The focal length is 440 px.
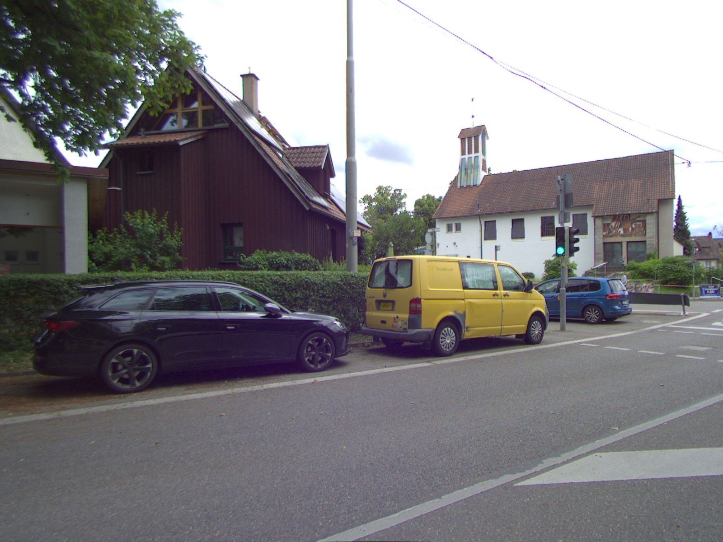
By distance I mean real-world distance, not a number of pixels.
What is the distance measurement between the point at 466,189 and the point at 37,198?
50.3 meters

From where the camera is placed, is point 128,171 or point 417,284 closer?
point 417,284

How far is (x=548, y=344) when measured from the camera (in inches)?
381

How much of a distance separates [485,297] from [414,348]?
1.87m

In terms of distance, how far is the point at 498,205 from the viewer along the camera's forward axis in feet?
167

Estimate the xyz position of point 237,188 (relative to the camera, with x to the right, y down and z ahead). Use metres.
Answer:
(-4.45, -2.87, 16.24)

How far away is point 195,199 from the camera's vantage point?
1624 centimetres

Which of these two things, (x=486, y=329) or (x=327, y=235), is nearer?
(x=486, y=329)

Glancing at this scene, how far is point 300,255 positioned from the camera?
1520 cm

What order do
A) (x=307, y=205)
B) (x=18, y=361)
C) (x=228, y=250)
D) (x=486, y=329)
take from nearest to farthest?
1. (x=18, y=361)
2. (x=486, y=329)
3. (x=307, y=205)
4. (x=228, y=250)

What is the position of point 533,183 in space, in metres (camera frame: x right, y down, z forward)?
(20.39, -9.97, 51.80)

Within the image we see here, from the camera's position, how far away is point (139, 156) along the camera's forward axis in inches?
624

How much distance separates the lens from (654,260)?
36966 millimetres

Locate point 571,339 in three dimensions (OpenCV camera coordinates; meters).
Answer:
(5.09, 1.59, 10.56)

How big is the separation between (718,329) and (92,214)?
787 inches

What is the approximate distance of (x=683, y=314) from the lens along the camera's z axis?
1622 cm

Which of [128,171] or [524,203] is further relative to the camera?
[524,203]

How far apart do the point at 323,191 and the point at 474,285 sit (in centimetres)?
1157

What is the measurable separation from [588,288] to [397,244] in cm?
918

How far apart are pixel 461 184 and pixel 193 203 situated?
47.1 m

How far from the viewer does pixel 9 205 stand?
38.9 feet

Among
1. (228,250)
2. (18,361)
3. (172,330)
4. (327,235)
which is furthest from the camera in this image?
(327,235)

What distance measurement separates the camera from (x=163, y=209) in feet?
45.9
